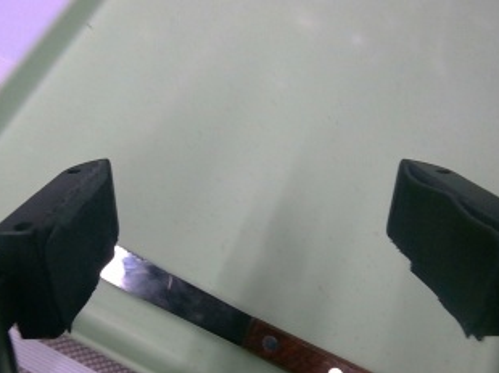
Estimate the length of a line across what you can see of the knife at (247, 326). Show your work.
Physical span ≈ 1.3 cm
Opposite edges: (239, 344), (252, 317)
Span in the image = √((252 - 239)² + (344 - 317)²) = 30 px
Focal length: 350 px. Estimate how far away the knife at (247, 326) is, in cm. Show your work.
Depth = focal length · physical span / span in the image = 350 · 1.3 / 30 = 15.2 cm
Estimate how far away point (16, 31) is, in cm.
21.1
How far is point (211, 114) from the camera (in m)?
0.188
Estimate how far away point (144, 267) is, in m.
0.159
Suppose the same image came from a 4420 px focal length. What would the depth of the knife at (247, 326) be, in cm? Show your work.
Depth = focal length · physical span / span in the image = 4420 · 1.3 / 30 = 191.5 cm
